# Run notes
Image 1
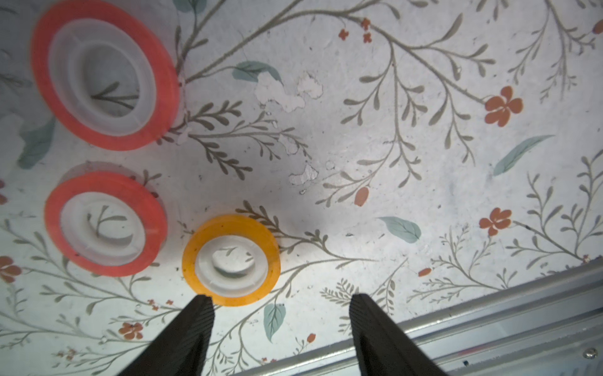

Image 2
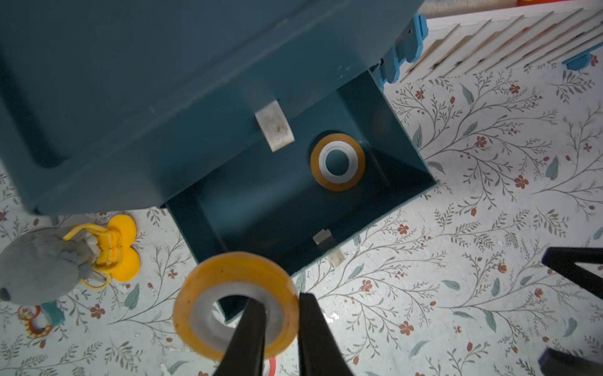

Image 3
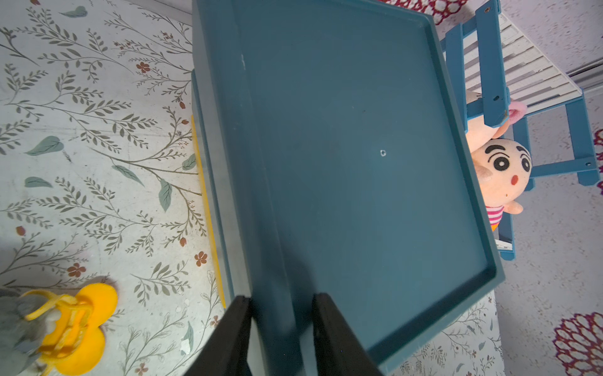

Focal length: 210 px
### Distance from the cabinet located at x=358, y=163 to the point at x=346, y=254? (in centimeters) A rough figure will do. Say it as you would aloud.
Five centimetres

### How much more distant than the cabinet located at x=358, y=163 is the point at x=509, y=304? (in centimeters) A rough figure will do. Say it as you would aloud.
Forty-two centimetres

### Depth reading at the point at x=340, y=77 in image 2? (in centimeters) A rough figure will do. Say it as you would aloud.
Fourteen centimetres

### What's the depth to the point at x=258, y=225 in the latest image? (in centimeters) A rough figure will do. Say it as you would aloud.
Nine centimetres

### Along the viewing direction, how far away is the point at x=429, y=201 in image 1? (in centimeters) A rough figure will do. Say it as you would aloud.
Twelve centimetres

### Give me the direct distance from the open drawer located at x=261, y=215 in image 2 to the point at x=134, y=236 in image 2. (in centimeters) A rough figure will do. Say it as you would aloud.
Eighteen centimetres

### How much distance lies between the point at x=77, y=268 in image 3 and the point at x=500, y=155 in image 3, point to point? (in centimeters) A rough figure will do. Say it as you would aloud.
Sixty centimetres

